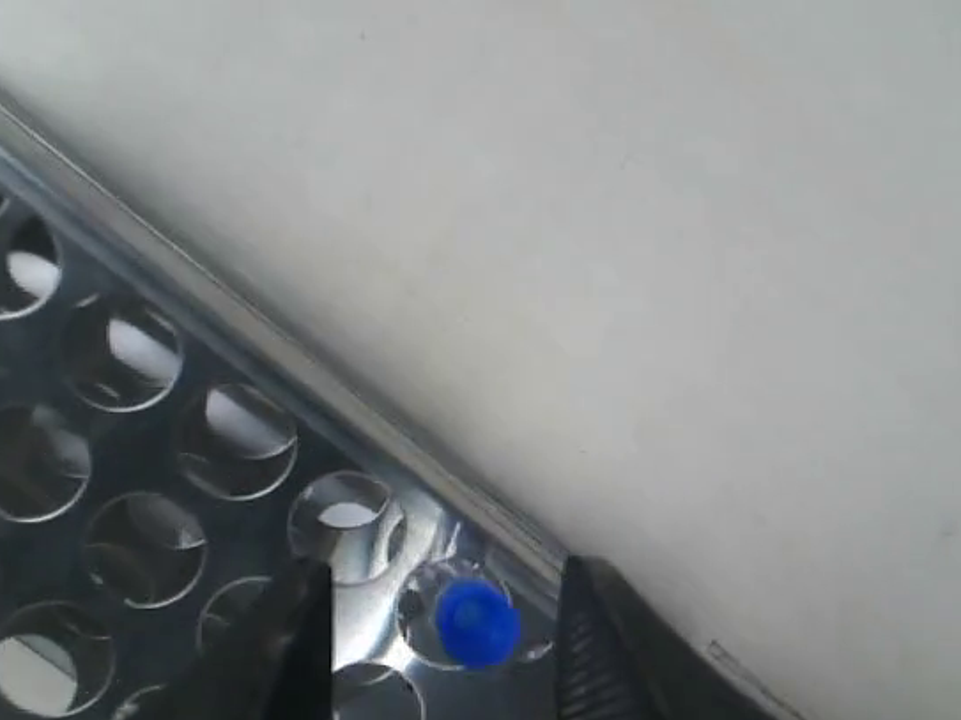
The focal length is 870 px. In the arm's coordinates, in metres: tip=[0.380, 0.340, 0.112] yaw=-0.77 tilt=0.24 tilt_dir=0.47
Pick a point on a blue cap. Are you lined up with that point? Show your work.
Blue cap: pixel (475, 618)
Where the gripper would land: (441, 583)
Gap right in the image: about 0.005 m
Gap up in the image: about -0.004 m
Image right, in the arm's axes = (cos(yaw), sin(yaw)) = (cos(-0.77), sin(-0.77)) = (0.718, -0.696)
Image up, in the arm's axes = (-sin(yaw), cos(yaw)) = (0.696, 0.718)
Move = gap right * image right + gap up * image up = 0.005 * (0.718, -0.696) + (-0.004) * (0.696, 0.718) = (0.001, -0.006) m
New position = tip + move = (0.380, 0.340) + (0.001, -0.006) = (0.381, 0.334) m
Length of the move = sqrt(0.001^2 + (-0.006)^2) = 0.006 m
Lined up (within 0.02 m)? 0.006 < 0.02, so yes
